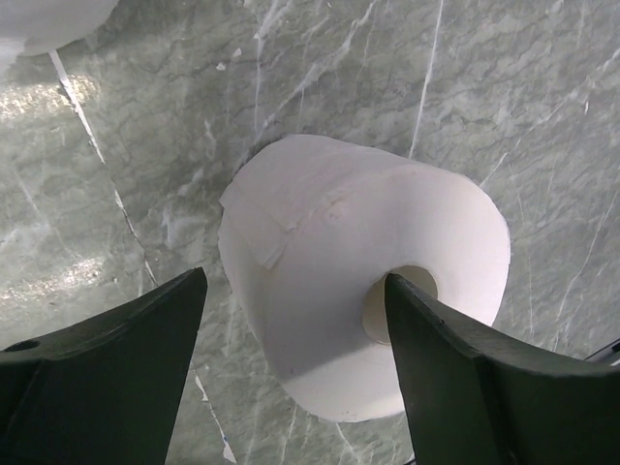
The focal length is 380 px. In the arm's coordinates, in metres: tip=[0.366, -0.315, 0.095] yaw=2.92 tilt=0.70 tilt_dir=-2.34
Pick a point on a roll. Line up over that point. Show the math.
Roll: pixel (339, 281)
Spot straight below the gripper: (293, 279)
Error right in the image ≈ 0.009 m
Error up in the image ≈ 0.007 m
Image right, in the arm's axes = (cos(yaw), sin(yaw)) = (cos(2.92), sin(2.92)) = (-0.976, 0.220)
Image up, in the arm's axes = (-sin(yaw), cos(yaw)) = (-0.220, -0.976)
Move = error right * image right + error up * image up = 0.009 * (-0.976, 0.220) + 0.007 * (-0.220, -0.976) = (-0.010, -0.005) m
New position = tip + move = (0.366, -0.315) + (-0.010, -0.005) = (0.356, -0.320) m
Length of the move = sqrt((-0.010)^2 + (-0.005)^2) = 0.011 m
Lined up before the move (within 0.02 m)? 0.011 < 0.02, so yes
